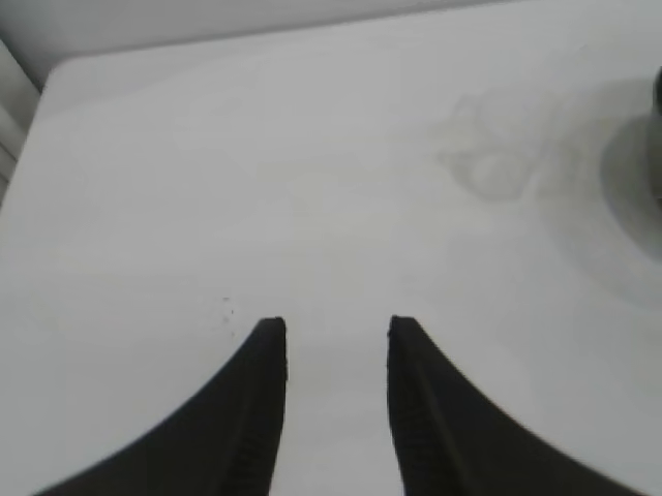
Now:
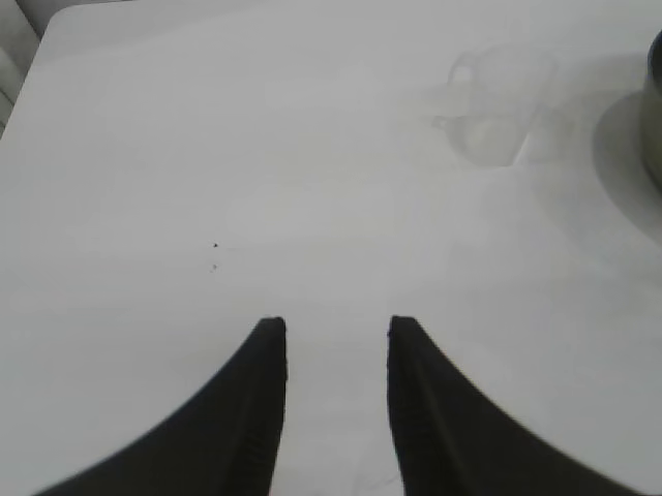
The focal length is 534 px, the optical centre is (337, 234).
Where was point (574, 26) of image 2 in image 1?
[571, 51]
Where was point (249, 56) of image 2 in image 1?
[249, 101]
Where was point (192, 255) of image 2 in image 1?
[204, 313]
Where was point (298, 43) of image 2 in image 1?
[296, 85]
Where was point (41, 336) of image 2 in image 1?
[57, 407]
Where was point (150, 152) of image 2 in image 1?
[156, 207]
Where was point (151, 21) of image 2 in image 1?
[149, 71]
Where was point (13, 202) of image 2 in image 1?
[22, 266]
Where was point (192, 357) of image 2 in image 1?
hidden
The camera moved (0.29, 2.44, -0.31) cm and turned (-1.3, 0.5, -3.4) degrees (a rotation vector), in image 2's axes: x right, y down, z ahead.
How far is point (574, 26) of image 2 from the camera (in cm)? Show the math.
In image 1: (571, 51)
Lens distortion: small
With the camera's turn undone = (571, 51) rotated by (1.3, -0.5, 3.4) degrees = (578, 52)
Parallax in y = 52 - 26 = 26 px
Pixels from centre = 52 - 234 = -182 px
Depth = (focal length * move down - pixels from centre * move ahead) / parallax = (534 * 2.44 - (-182) * (-0.31)) / 26 = (1302.96 - 56.42) / 26 = 1246.54 / 26 = 47.9 cm
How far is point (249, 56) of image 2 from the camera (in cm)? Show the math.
In image 1: (249, 101)
Lens distortion: small
With the camera's turn undone = (249, 101) rotated by (1.3, -0.5, 3.4) degrees = (252, 83)
Parallax in y = 83 - 56 = 27 px
Pixels from centre = 83 - 234 = -151 px
Depth = (focal length * move down - pixels from centre * move ahead) / parallax = (534 * 2.44 - (-151) * (-0.31)) / 27 = (1302.96 - 46.81) / 27 = 1256.15 / 27 = 46.5 cm
